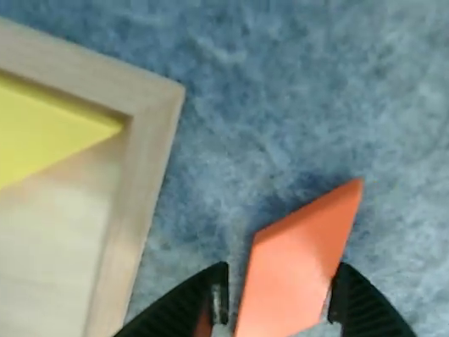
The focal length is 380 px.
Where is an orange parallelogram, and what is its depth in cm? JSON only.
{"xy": [296, 253], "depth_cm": 10.8}
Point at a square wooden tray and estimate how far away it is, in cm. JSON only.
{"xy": [59, 237], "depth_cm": 11.7}
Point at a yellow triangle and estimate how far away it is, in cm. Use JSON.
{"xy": [29, 127], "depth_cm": 9.5}
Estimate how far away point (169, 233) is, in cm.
11.8
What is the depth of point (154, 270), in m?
0.124
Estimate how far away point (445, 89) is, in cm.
9.6
